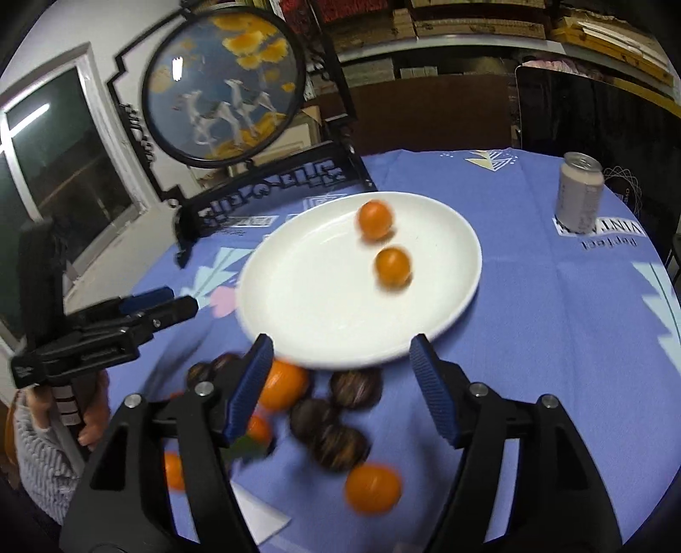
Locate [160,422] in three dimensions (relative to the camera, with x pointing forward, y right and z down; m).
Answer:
(0.052, -0.052, 0.044)

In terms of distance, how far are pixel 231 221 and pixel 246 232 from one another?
0.082 m

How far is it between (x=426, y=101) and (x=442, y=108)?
0.072 metres

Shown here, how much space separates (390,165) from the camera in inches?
19.13

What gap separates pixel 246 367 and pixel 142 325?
0.109m

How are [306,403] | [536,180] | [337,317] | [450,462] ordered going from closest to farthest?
[450,462]
[306,403]
[337,317]
[536,180]

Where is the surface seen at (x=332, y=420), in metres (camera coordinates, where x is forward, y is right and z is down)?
(0.155, -0.006, 0.102)

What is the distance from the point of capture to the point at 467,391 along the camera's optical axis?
71mm

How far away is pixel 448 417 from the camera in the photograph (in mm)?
66

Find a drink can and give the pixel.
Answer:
(579, 194)

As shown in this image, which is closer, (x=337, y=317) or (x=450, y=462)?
(x=450, y=462)

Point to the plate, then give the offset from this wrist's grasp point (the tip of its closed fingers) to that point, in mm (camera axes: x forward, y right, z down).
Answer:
[307, 306], offset (137, -36, 2)

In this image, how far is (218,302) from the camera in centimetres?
32.2

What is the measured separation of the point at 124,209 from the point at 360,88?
4.306 feet

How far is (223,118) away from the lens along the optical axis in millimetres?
356

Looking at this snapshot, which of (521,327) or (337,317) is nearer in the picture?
(521,327)

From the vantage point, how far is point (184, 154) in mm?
380

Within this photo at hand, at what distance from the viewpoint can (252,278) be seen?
0.955ft

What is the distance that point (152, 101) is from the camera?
0.300 metres
